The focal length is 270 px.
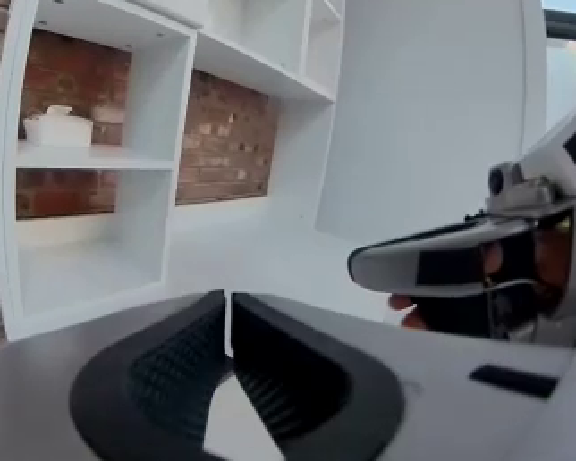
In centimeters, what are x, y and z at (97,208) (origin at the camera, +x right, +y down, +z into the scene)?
(-51.6, -3.9, 62.6)

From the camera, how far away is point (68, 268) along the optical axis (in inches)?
17.16

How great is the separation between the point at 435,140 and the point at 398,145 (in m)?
0.144

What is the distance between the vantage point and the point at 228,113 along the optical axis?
3.094 ft

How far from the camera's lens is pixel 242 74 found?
2.272 ft

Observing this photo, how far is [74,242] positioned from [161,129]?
1.190 feet

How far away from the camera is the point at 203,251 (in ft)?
2.404

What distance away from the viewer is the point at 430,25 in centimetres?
85.7

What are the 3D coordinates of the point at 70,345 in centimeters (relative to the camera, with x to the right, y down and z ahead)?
(-5.4, 3.4, 5.8)

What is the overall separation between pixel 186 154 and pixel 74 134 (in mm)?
497

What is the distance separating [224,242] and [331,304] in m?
0.368

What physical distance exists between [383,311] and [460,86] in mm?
866

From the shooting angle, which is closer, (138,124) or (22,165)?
(22,165)

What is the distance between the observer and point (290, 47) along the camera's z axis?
695 millimetres

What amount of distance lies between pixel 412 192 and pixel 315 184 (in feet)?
1.224

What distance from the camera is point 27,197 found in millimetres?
453

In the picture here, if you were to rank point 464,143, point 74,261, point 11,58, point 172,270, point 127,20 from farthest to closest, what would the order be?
point 464,143
point 172,270
point 74,261
point 127,20
point 11,58

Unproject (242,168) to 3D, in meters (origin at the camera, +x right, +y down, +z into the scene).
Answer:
(-0.194, -0.264, 1.137)

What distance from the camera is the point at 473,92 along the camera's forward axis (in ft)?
2.881

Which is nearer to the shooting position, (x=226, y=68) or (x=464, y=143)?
(x=226, y=68)

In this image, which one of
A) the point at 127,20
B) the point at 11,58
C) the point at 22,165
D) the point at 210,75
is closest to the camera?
the point at 11,58

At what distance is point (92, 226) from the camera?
0.552m

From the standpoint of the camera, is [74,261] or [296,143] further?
[296,143]
